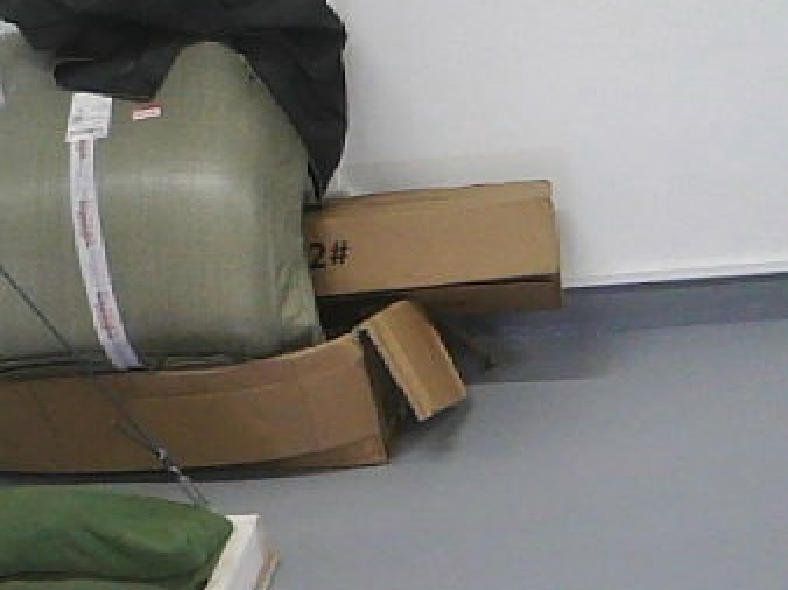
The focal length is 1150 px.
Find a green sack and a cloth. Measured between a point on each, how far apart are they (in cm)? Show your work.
Green sack: at (15, 530), depth ≈ 162.9 cm
Cloth: at (113, 3), depth ≈ 195.6 cm
Gap in the image plane ≈ 86.8 cm
Depth gap = 195.6 - 162.9 = 32.7 cm
Distance = √(gap in the image plane² + depth gap²) = √(86.8² + 32.7²) = 92.8 cm
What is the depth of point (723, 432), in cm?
201.7
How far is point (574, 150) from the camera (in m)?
2.299
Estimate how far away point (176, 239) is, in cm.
189.1
